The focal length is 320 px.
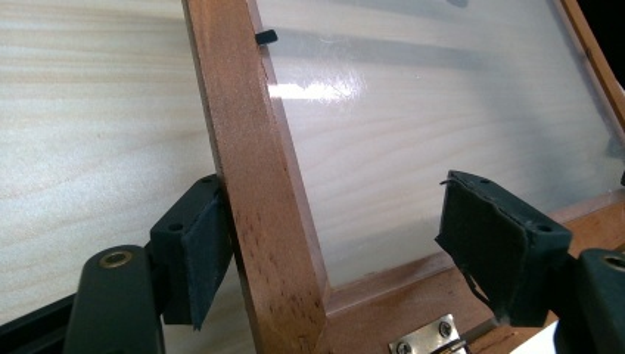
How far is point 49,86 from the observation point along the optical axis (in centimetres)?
12.2

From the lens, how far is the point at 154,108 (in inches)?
5.34

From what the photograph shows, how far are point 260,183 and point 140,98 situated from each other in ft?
0.289

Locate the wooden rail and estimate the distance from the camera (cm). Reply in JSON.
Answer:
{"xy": [251, 183], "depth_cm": 8.0}

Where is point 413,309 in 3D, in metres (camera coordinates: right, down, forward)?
(0.027, 0.035, 0.083)

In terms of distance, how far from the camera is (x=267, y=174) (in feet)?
0.268

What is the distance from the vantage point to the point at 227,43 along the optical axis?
9.1cm

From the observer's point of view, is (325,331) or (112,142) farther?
(112,142)

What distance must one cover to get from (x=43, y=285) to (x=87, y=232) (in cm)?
1.9

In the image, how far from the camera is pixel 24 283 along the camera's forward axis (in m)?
0.096

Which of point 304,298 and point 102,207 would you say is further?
point 102,207

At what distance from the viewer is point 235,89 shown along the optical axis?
0.087 meters

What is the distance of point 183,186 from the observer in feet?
0.417

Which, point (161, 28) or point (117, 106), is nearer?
point (117, 106)

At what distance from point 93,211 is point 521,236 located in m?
0.129

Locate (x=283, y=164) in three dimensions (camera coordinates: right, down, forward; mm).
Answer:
(-7, -3, 84)

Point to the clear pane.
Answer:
(411, 111)

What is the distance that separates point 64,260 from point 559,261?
0.137 metres

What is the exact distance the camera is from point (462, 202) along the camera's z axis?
88 mm
